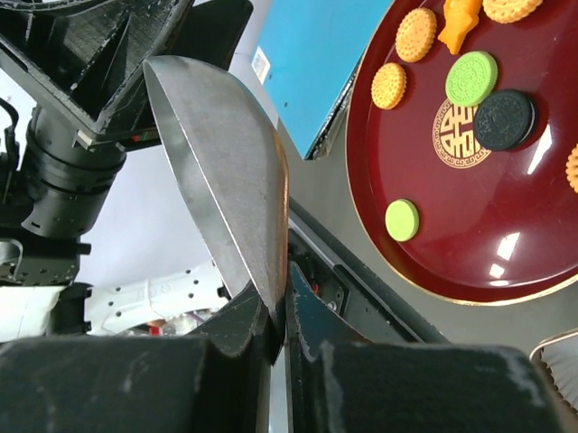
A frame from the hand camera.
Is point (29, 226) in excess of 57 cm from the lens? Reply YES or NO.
NO
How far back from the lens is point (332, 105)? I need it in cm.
46 cm
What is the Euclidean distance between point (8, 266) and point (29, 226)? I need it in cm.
5 cm
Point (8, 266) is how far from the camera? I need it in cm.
28 cm
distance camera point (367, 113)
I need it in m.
0.42 m
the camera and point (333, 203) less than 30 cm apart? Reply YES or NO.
NO
